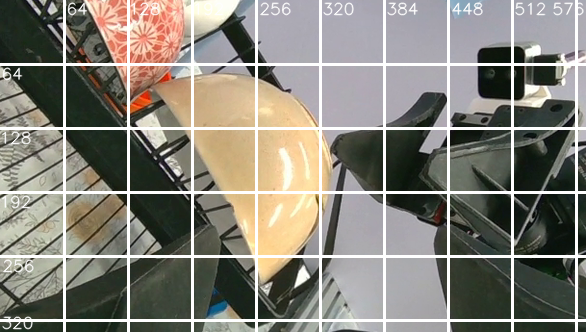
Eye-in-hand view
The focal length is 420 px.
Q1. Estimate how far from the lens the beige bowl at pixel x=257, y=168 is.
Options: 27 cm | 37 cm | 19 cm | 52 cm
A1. 19 cm

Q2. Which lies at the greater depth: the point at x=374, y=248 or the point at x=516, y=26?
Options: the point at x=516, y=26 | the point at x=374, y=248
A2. the point at x=374, y=248

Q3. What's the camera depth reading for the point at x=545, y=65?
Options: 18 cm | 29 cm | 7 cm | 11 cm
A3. 29 cm

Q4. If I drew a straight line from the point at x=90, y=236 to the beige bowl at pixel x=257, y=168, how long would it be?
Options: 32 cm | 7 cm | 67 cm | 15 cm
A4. 32 cm

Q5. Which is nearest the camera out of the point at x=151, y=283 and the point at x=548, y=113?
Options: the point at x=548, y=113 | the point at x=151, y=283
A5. the point at x=151, y=283

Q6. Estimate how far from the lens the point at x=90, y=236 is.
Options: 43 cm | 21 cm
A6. 43 cm

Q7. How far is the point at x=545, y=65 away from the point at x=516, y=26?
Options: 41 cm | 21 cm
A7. 41 cm

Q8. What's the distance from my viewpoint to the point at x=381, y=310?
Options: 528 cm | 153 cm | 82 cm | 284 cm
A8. 82 cm

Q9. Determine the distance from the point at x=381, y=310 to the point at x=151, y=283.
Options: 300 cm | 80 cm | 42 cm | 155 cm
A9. 80 cm

